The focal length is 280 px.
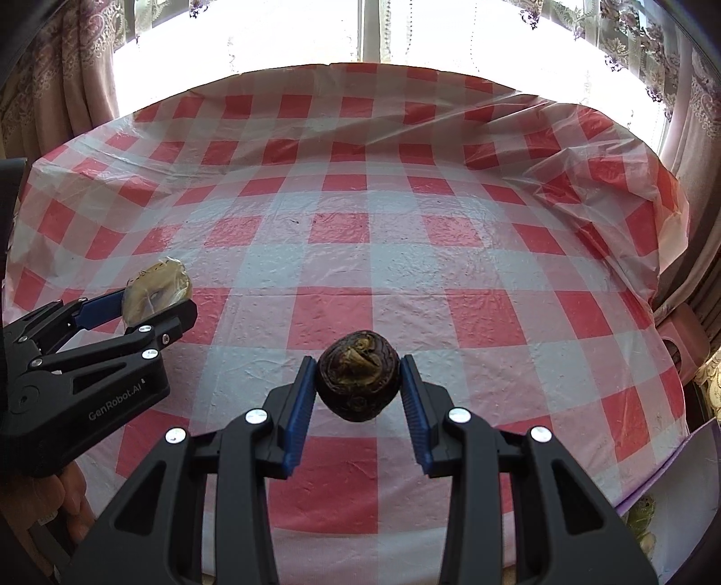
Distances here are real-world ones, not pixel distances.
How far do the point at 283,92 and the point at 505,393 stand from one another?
55.5 cm

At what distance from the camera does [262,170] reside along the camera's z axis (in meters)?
0.39

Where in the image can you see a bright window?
(360,32)

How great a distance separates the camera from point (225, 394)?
5.93 inches

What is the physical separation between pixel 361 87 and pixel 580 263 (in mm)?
454

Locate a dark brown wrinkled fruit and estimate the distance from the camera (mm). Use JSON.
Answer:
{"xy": [358, 383], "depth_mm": 105}

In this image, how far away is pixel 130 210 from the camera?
0.30 meters

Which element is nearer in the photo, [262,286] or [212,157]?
[262,286]

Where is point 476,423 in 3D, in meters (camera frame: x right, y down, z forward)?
(0.035, 0.038, 0.071)

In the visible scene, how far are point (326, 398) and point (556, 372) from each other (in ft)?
0.53

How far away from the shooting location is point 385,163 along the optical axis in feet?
1.30

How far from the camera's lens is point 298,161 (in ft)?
1.33

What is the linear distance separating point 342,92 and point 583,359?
1.744ft

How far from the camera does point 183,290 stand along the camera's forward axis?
0.487ft

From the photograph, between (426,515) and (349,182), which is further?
(349,182)

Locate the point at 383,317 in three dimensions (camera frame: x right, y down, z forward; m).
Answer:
(0.017, 0.015, 0.192)

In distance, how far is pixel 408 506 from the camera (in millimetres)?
109

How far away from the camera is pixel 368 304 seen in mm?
201

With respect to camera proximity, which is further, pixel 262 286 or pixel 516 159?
pixel 516 159
